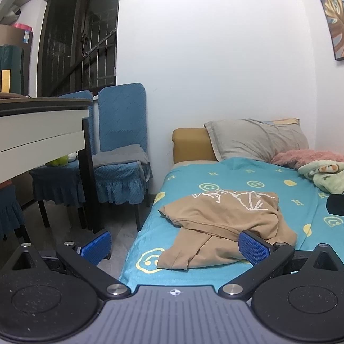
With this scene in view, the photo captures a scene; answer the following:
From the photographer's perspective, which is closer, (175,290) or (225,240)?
(175,290)

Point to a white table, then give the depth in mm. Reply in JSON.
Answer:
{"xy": [20, 138], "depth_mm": 395}

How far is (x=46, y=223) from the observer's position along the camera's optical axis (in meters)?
1.152

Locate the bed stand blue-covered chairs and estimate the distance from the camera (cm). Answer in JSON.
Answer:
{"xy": [118, 148], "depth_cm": 135.6}

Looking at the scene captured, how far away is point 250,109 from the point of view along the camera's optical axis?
125.8cm

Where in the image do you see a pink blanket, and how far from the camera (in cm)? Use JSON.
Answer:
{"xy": [327, 157], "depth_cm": 73.7}

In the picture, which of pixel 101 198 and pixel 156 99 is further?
pixel 156 99

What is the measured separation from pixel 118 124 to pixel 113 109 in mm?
122

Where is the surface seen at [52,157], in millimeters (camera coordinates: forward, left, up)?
(541, 380, 53)

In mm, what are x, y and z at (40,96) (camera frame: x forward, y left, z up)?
(1502, 1269, 754)

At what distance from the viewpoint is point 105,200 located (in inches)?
43.05

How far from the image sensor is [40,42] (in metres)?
1.326

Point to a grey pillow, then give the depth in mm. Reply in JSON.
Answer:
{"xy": [256, 138], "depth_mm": 1093}

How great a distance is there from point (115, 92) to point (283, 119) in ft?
4.034

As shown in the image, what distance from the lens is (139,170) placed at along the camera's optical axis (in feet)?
3.517

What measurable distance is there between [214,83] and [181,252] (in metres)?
1.205

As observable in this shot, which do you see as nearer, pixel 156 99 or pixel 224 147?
pixel 224 147

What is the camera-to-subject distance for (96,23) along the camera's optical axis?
51.52 inches

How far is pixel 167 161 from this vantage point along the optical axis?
1.428 m

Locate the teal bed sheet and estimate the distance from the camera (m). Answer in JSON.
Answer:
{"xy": [253, 172], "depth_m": 0.925}

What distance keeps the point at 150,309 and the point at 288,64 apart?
5.315 feet

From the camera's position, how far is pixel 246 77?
1204 mm

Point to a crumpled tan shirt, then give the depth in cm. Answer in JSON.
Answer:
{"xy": [224, 220], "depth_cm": 44.2}
